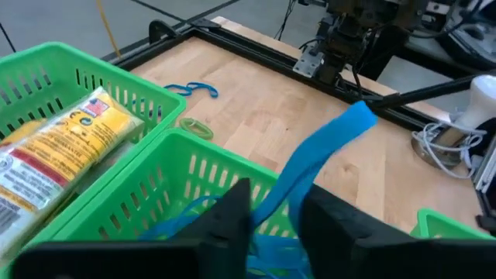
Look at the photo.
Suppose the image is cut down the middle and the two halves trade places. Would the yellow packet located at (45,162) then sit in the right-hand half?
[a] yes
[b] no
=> a
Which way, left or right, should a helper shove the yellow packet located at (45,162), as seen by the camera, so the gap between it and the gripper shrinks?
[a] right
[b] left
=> a
